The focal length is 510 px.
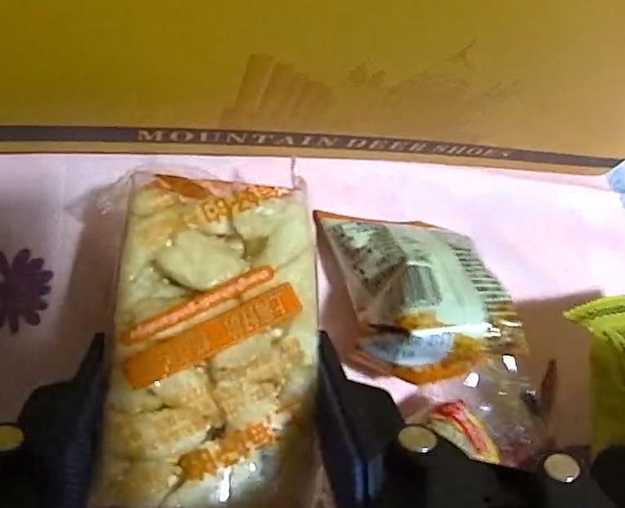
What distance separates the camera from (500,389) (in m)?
0.15

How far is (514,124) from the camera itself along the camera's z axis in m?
0.17

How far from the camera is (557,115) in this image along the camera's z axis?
170 mm

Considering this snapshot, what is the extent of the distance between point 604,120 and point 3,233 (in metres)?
0.23

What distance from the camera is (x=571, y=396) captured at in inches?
7.19

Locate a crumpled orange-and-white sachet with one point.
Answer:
(423, 301)

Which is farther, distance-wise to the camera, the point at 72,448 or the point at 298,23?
the point at 298,23

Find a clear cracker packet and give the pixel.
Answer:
(210, 342)

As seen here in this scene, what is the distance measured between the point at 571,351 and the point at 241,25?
0.583 feet

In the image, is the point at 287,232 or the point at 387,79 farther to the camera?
the point at 387,79

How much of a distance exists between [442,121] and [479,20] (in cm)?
4.9

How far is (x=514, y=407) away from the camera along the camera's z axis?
15.2cm

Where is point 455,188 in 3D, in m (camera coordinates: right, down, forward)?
(0.057, -0.025, 0.194)

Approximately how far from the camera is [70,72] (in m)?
0.11

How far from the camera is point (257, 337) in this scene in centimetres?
10.4

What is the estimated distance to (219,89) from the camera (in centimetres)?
12.8

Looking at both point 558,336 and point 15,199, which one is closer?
point 15,199

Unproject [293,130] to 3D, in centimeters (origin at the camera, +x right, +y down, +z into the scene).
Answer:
(-0.5, -3.8, 15.4)

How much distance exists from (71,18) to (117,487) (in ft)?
0.33
